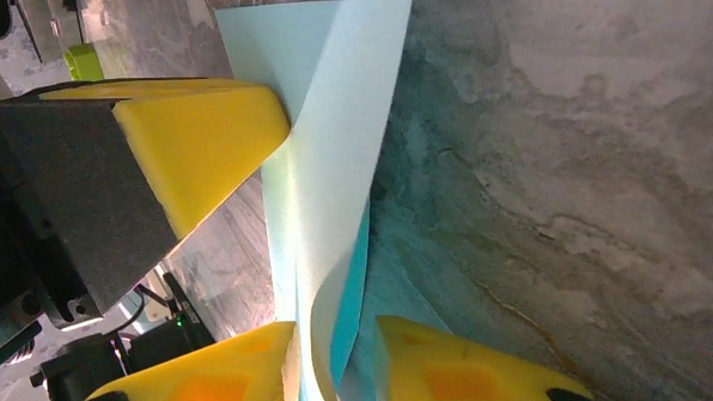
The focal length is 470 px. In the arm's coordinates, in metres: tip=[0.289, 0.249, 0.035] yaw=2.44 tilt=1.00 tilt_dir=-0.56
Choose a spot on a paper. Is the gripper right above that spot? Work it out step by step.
Paper: at (328, 55)
Spot straight below the gripper: (416, 294)
Error right in the picture ≈ -0.026 m
Error up in the picture ≈ 0.048 m
Picture right, in the arm's axes = (cos(yaw), sin(yaw)) = (cos(2.44), sin(2.44)) = (-0.764, 0.645)
Picture up, in the arm's axes = (-sin(yaw), cos(yaw)) = (-0.645, -0.764)
Move = error right · picture right + error up · picture up = -0.026 · (-0.764, 0.645) + 0.048 · (-0.645, -0.764) = (-0.011, -0.053) m
Goal = tip + move = (0.289, 0.249) + (-0.011, -0.053) = (0.278, 0.196) m
Distance to move = √((-0.011)² + (-0.053)²) = 0.054 m
Lined up (within 0.02 m)? 0.054 ≥ 0.02, so no
